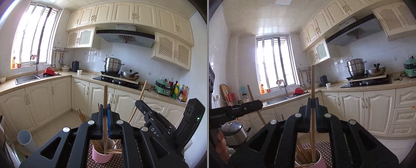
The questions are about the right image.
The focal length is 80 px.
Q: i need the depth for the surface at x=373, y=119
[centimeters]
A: 67.6 centimeters.
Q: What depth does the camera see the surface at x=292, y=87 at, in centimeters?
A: 179.0 centimeters.
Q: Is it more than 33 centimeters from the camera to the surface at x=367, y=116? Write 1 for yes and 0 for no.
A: 1
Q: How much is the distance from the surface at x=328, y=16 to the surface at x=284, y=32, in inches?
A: 48.9 inches.
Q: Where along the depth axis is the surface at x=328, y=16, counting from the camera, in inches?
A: 41.3 inches.
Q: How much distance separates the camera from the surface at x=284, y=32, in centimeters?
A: 173.7 centimeters.
